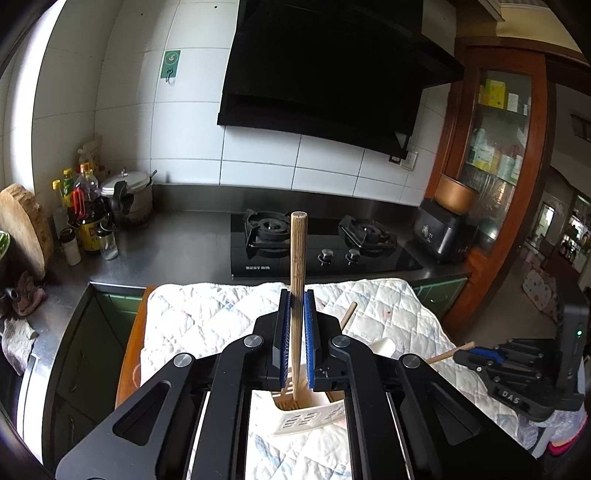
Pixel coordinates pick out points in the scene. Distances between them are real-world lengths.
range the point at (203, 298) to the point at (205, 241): 30 centimeters.
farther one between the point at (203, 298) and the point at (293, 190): The point at (293, 190).
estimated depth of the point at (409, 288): 67 centimeters.
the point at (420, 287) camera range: 80 centimeters.
